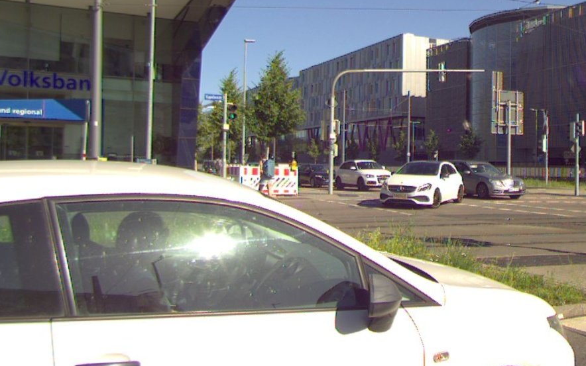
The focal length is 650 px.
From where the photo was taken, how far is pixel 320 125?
28032 millimetres

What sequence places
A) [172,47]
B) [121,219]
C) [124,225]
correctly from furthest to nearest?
[172,47], [124,225], [121,219]

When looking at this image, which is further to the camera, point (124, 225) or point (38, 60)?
point (38, 60)

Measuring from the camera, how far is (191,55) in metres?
32.3

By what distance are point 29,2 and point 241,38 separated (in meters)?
12.4

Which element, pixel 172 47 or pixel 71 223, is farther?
pixel 172 47

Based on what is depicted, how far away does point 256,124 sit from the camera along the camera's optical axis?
3607 cm

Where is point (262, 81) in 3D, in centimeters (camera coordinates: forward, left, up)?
(3632, 156, 536)

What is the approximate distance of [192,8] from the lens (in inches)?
1295

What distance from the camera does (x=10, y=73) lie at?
1277 inches

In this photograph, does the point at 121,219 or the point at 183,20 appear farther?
the point at 183,20

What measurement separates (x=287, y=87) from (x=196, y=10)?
6.45m

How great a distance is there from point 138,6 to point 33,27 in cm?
484

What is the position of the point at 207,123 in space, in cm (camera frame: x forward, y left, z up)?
(5567, 683, 480)

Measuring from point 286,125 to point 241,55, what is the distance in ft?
22.9

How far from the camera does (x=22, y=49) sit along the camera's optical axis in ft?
108

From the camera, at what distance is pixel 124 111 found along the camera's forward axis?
127ft

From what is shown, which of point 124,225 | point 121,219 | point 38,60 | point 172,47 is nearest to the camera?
point 121,219

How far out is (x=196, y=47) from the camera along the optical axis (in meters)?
32.1

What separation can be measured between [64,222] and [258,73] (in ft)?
114

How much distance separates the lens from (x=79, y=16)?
33.6m

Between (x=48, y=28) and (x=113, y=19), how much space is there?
297 centimetres

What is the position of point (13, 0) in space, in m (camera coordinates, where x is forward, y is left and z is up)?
(32.71, 12.90, 8.27)
